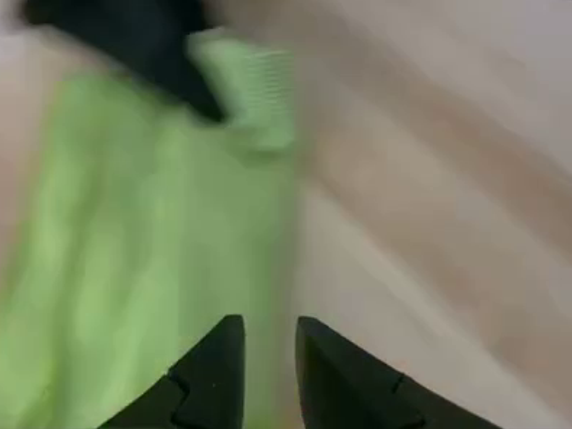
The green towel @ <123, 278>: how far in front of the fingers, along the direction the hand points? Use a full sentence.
The fingertips would draw even with the green towel @ <123, 278> after a forward move of 7.5 centimetres.

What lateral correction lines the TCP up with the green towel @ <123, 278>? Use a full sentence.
The arm's lateral step to align the jaws with the green towel @ <123, 278> is 5.2 centimetres to the left.

